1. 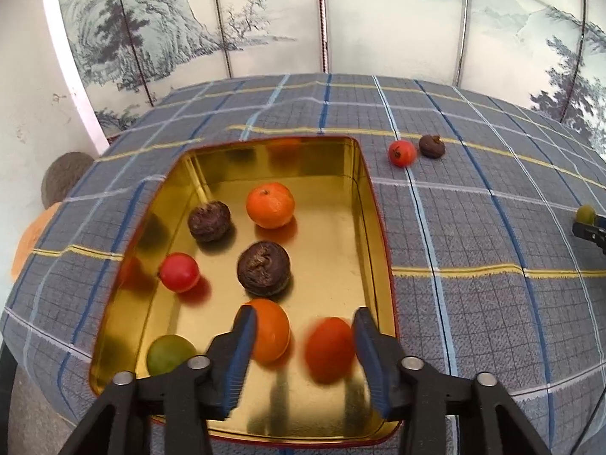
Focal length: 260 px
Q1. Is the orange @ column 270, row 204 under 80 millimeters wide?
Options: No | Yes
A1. Yes

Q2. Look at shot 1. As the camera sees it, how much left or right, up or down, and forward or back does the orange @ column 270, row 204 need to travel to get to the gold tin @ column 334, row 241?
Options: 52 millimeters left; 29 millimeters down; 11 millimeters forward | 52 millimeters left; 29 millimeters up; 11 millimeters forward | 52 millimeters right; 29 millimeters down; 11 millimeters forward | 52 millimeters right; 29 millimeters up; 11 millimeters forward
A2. 52 millimeters right; 29 millimeters down; 11 millimeters forward

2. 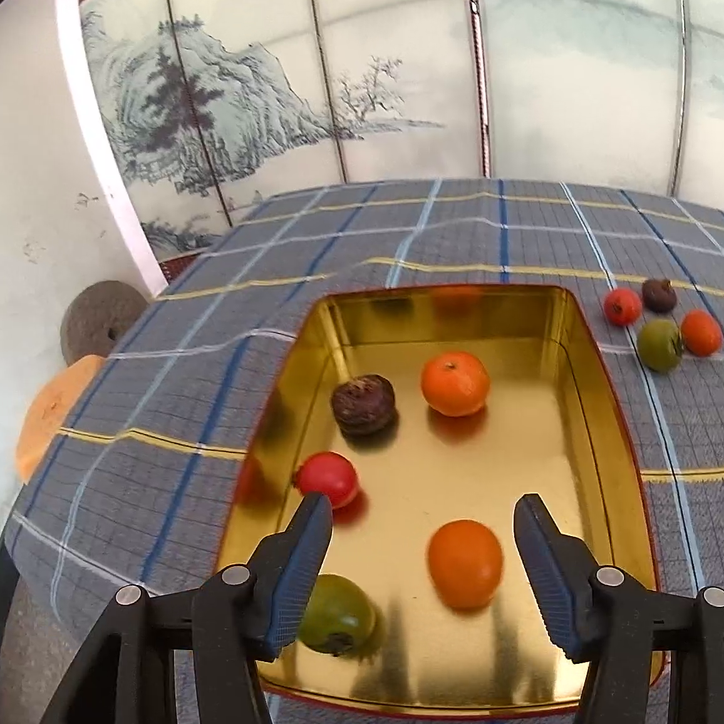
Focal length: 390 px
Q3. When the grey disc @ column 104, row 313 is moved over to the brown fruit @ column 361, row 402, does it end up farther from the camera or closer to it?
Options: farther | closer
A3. closer

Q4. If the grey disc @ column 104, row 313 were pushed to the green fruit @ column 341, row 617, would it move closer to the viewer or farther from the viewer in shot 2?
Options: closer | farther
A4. closer

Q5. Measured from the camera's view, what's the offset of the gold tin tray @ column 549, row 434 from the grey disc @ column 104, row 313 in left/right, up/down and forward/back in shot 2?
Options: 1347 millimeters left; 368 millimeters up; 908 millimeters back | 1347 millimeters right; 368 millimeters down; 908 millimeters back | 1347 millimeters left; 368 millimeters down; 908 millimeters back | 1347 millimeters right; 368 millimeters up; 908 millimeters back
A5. 1347 millimeters right; 368 millimeters down; 908 millimeters back

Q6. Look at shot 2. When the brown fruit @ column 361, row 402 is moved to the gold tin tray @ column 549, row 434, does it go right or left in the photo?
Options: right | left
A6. right

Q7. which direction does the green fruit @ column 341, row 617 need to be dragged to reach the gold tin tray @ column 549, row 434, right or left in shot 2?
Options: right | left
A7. right

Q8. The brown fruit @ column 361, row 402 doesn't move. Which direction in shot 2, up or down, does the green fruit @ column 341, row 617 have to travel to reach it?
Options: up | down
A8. up

